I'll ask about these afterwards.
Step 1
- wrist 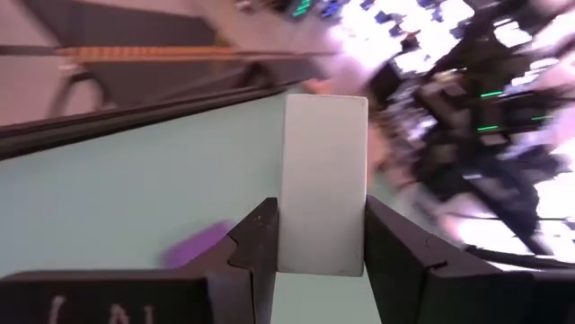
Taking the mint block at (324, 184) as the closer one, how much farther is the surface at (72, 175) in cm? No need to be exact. 16 cm
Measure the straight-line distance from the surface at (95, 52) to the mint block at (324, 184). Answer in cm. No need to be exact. 190 cm
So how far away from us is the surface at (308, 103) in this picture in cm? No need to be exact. 11 cm
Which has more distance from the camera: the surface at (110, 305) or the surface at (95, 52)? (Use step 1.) The surface at (95, 52)
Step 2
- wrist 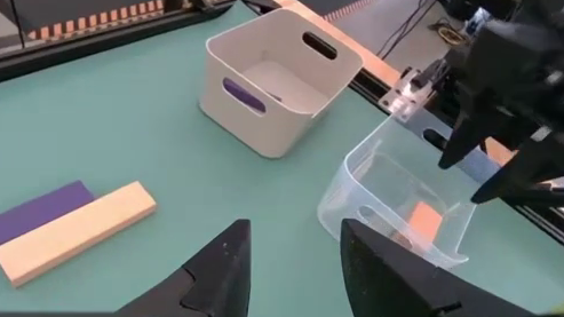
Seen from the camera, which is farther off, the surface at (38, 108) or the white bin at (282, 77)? The white bin at (282, 77)
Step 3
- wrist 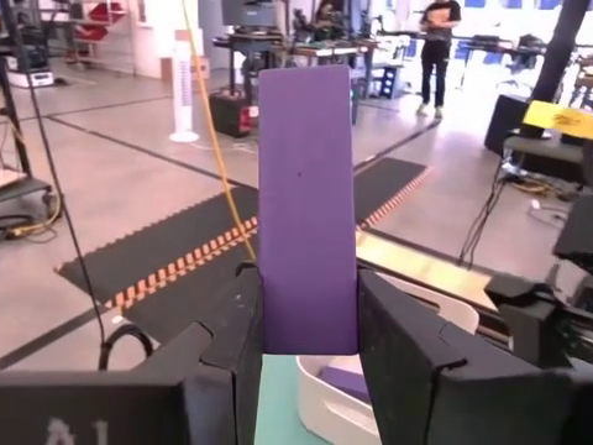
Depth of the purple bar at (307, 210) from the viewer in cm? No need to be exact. 10 cm
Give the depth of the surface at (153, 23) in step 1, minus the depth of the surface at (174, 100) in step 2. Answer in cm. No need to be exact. 166 cm
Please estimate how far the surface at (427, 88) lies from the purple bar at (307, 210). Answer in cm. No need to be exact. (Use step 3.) 524 cm
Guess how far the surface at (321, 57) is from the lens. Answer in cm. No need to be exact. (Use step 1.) 405 cm
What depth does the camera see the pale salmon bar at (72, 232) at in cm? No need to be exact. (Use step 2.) 27 cm
